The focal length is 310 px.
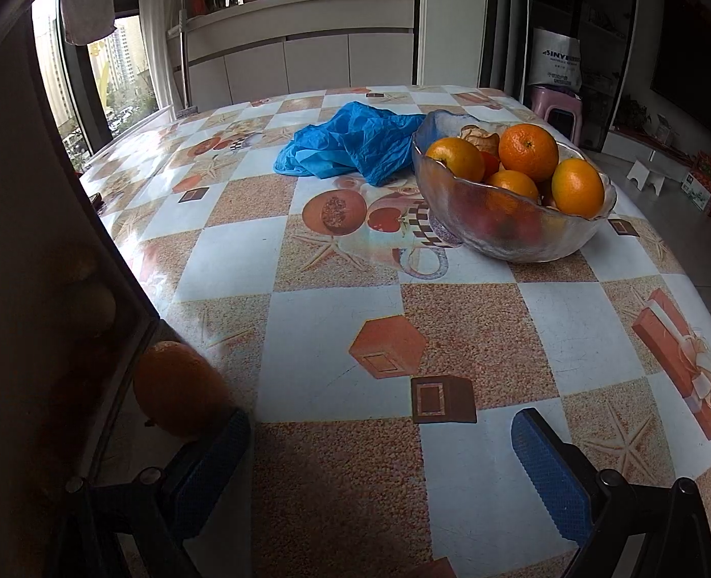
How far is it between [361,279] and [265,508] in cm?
11.6

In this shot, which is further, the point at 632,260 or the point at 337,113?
the point at 337,113

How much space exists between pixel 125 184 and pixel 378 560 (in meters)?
0.433

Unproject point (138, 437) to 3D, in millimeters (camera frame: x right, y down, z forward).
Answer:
(-103, 65, 109)

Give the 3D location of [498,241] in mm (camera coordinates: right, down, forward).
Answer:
(71, -25, 145)

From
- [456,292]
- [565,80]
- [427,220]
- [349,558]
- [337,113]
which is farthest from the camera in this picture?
[565,80]

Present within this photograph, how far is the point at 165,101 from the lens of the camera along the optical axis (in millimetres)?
1167

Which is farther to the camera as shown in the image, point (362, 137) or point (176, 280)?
point (362, 137)

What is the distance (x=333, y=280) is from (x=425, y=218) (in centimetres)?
7.7

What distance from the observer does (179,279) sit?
6.83 inches

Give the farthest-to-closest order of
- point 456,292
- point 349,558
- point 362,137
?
point 362,137 → point 456,292 → point 349,558

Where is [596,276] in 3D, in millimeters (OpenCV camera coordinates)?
(152, -12, 158)

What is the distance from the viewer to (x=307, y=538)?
0.083m

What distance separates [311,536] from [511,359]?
111 mm

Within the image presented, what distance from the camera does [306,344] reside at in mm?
138

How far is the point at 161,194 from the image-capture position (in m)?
0.255

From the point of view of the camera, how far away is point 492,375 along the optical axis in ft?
0.400

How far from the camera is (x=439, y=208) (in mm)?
160

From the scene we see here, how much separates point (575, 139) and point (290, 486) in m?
1.861

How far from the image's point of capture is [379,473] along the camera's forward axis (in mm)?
99

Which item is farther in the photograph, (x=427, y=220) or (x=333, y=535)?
(x=427, y=220)

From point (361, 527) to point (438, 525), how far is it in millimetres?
27

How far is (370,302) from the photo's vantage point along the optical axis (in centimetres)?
15.2
